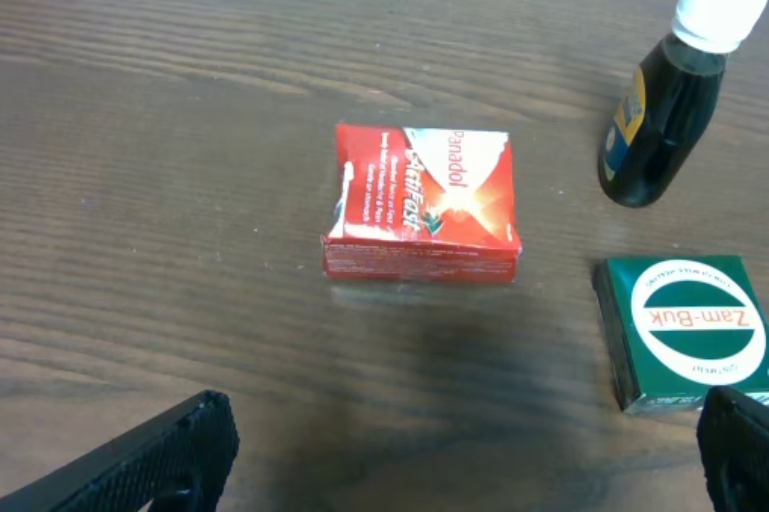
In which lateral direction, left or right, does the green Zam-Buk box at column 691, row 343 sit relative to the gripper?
Right
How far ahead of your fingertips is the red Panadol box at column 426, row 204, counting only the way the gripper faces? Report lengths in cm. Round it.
Around 13 cm
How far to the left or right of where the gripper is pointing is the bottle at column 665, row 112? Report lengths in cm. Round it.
9 cm right
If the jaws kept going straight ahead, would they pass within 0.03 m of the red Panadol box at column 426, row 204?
Yes
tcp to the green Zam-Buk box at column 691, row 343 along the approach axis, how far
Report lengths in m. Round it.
Around 0.09 m
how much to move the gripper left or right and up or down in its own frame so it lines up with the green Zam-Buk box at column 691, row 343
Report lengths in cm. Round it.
10 cm right / 5 cm down
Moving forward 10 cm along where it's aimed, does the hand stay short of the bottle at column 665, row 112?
Yes
